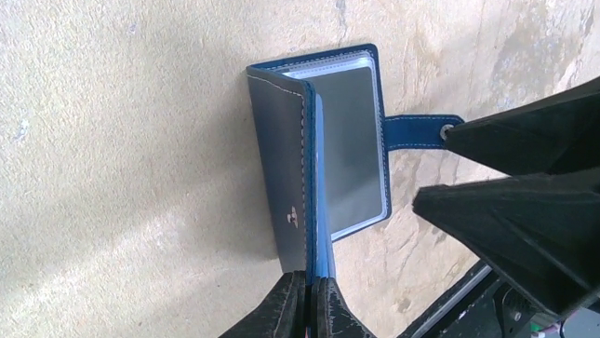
Question: how far the card holder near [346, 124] from gripper fingers
Answer: 9.7 cm

